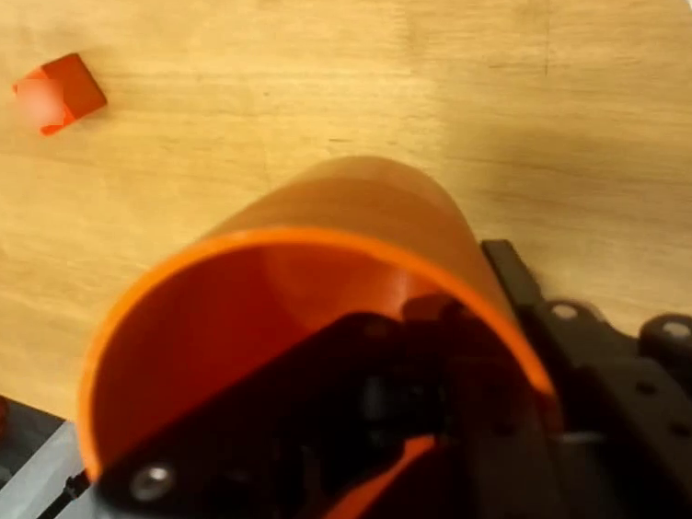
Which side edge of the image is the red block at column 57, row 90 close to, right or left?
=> left
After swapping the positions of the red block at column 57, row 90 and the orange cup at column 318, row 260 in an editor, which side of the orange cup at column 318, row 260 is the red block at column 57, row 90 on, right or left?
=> right
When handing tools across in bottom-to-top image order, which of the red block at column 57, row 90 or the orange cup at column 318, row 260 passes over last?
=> the red block
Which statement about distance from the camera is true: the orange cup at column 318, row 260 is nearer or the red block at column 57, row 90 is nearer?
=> the orange cup is nearer
